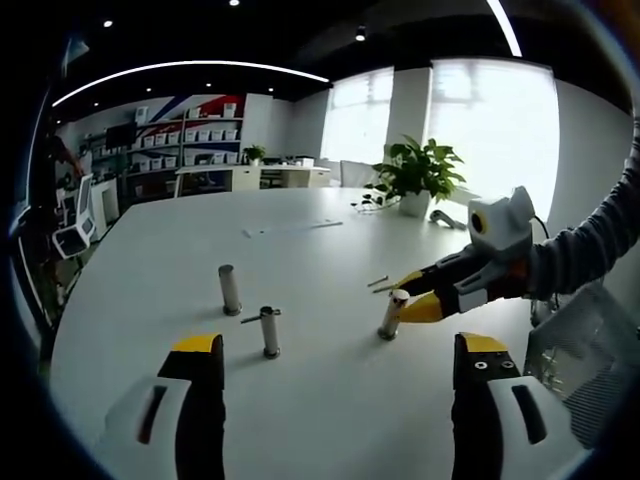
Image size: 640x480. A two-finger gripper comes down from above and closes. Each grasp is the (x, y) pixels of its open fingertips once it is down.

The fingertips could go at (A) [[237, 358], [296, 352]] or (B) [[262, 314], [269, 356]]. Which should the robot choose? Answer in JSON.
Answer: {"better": "B", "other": "misses"}

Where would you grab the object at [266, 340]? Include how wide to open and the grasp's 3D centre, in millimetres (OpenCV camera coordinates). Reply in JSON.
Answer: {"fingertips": [[236, 336], [290, 331]], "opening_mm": 54, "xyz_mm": [-69, 87, 186]}

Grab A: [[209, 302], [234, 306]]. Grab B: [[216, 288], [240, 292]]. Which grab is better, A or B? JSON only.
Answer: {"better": "B", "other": "misses"}

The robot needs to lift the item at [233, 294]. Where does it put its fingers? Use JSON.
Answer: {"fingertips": [[213, 295], [244, 284]]}

